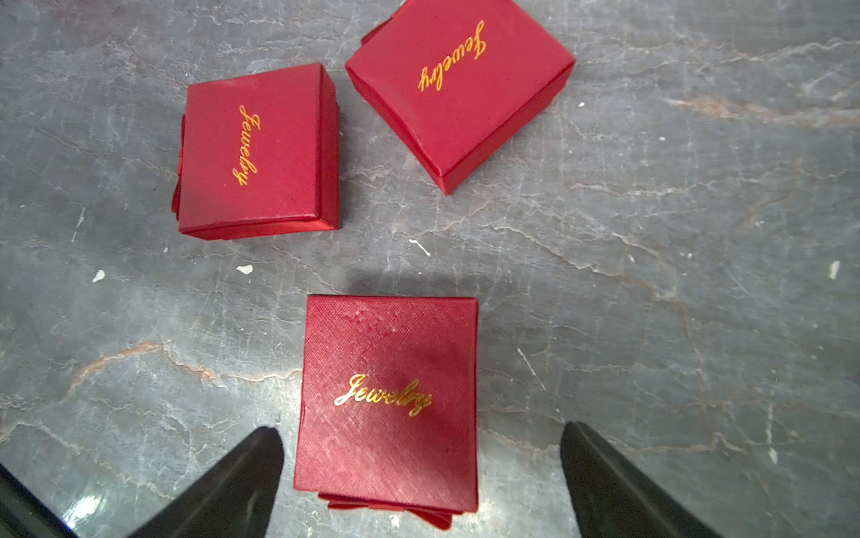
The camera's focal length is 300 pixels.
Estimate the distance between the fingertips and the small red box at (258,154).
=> 15.8 cm
